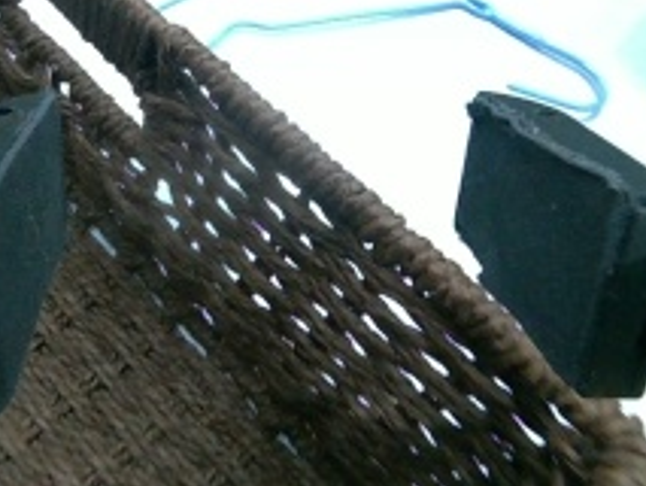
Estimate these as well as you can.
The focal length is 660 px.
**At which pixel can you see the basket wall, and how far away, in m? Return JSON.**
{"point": [262, 211], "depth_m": 0.180}

